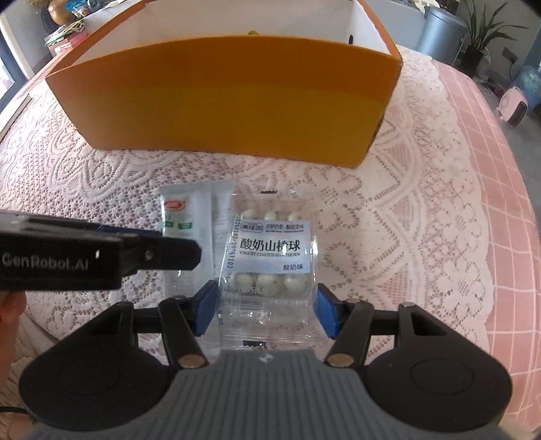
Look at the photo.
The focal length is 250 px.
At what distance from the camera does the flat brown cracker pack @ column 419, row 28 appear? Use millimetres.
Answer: Not in the image.
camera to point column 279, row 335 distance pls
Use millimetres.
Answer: 142
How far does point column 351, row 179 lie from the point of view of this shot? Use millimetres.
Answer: 217
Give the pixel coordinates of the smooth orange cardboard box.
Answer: column 230, row 112
